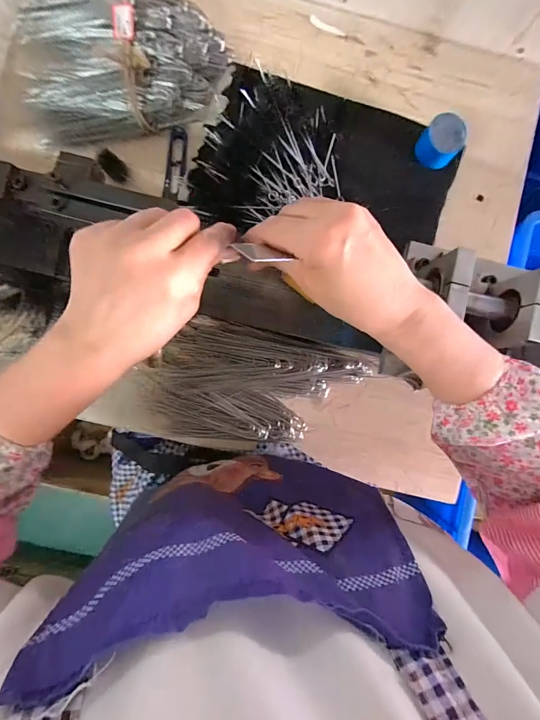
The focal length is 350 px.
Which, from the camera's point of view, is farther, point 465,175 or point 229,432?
point 465,175

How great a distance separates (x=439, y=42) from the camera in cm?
46.4

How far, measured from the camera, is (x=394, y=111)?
0.458 m

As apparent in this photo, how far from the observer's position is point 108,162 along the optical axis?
425 mm

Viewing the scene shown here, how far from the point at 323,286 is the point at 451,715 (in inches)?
8.75

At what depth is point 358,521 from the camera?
0.850 feet

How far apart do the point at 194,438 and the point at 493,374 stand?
0.316m

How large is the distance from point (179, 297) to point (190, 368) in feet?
0.741

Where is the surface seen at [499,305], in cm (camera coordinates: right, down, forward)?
(20.1, -4.8, 30.6)

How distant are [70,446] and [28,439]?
2.971ft

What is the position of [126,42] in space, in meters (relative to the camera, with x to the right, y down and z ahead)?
(-0.163, -0.360, 0.395)

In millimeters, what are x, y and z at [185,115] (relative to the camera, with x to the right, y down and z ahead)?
(-104, -301, 428)

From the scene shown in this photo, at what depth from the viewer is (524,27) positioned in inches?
17.06

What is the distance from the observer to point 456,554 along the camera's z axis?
10.21 inches

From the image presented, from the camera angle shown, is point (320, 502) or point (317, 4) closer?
point (320, 502)

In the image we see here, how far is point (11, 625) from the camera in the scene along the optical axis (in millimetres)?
201

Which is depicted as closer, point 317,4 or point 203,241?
point 203,241

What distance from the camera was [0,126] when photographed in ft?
1.358

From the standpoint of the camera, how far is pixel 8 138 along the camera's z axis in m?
0.424

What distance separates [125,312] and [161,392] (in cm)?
23.5

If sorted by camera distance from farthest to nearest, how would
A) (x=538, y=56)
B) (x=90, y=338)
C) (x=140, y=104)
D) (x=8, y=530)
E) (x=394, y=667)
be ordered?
(x=538, y=56), (x=140, y=104), (x=8, y=530), (x=90, y=338), (x=394, y=667)

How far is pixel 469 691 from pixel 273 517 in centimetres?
14.5

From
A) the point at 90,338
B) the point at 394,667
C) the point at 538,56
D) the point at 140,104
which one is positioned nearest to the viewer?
the point at 394,667
